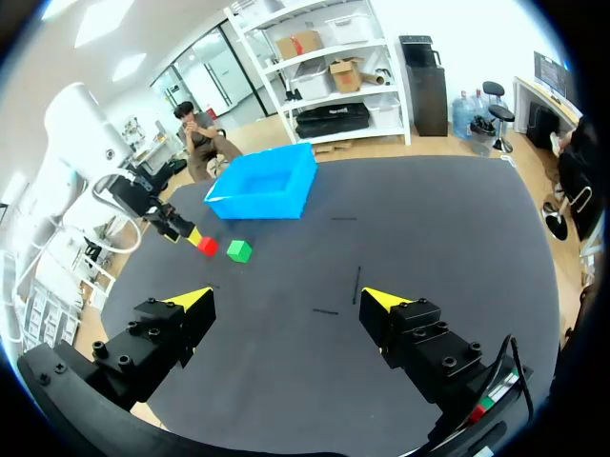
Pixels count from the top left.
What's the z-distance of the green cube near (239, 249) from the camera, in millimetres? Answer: around 353 mm
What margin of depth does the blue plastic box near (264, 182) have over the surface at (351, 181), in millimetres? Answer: around 114 mm
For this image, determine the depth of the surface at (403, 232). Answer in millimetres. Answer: around 281 mm
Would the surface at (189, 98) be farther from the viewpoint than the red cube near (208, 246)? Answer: yes
